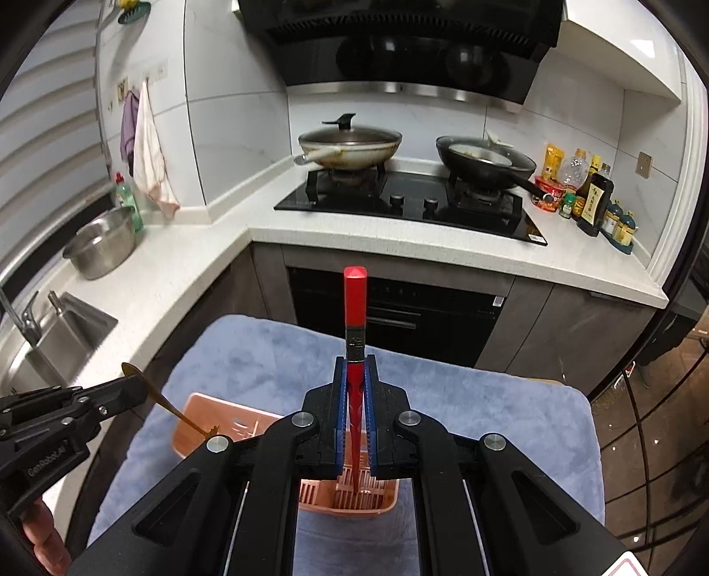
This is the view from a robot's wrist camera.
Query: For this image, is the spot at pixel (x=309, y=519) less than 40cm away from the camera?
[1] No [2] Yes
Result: 2
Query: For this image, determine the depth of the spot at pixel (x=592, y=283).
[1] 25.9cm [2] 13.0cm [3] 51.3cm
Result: 3
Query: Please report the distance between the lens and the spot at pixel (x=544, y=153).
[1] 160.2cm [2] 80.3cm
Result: 2
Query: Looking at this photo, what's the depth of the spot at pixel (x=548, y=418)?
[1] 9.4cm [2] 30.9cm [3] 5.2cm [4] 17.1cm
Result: 2
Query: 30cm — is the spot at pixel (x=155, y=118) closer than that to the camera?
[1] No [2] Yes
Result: 1
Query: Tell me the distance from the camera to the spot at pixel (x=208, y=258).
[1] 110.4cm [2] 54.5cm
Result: 2
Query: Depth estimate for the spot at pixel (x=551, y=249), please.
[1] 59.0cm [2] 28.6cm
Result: 1
